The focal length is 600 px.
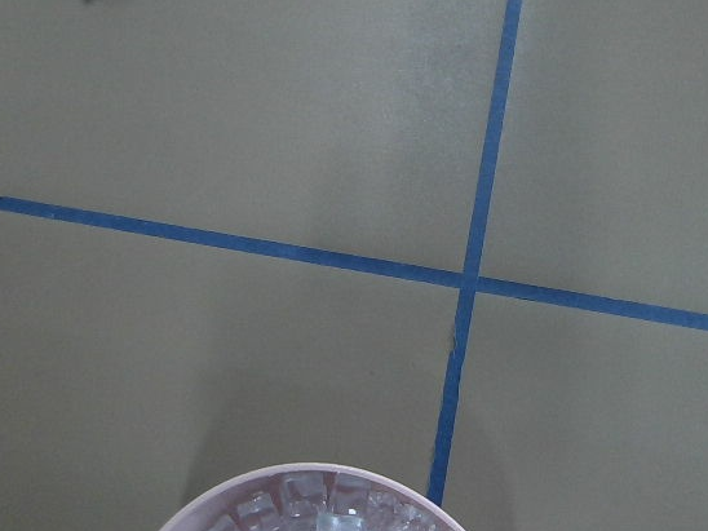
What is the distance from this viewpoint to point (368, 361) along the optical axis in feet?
1.26

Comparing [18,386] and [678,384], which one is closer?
[678,384]

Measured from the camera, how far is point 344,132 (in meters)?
0.41

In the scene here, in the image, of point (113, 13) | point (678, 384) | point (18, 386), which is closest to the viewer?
point (678, 384)

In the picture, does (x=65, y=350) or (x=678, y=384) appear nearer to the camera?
(x=678, y=384)

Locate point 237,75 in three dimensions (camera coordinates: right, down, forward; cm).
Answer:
(-8.3, -13.4, 42.2)

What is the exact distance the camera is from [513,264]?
386 mm

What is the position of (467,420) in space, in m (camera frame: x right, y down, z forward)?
(0.071, 0.097, 0.373)

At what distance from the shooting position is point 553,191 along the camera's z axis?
0.39 meters

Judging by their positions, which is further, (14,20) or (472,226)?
(14,20)

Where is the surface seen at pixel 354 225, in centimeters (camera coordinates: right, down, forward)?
(0.0, -2.7, 39.8)

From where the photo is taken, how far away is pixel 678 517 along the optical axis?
1.168 feet

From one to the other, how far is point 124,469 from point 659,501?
0.33 meters

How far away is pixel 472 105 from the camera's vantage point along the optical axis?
40.5 cm

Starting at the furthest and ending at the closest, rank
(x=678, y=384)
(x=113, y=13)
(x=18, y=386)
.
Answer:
1. (x=113, y=13)
2. (x=18, y=386)
3. (x=678, y=384)

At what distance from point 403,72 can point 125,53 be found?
7.92 inches

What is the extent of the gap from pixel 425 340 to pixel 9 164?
1.042ft

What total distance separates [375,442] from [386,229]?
137mm

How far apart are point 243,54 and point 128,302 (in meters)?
0.19

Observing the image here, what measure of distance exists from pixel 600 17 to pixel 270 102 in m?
0.23

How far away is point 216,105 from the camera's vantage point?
1.376 feet

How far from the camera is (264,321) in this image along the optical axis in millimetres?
393

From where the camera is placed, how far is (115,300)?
0.40m
